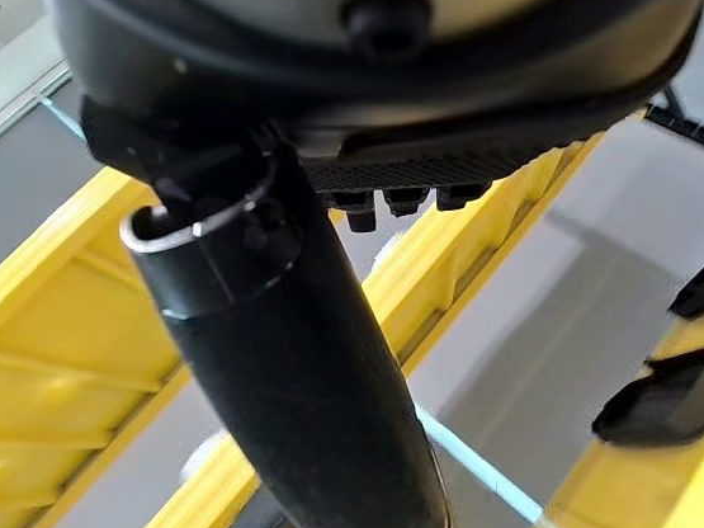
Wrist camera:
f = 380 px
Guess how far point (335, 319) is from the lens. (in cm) 6.6 centimeters
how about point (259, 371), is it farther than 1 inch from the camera yes
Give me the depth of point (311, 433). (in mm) 71 millimeters
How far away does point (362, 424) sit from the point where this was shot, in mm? 72 millimeters
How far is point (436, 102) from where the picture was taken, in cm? 5.2 centimeters
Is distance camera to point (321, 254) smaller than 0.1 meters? yes
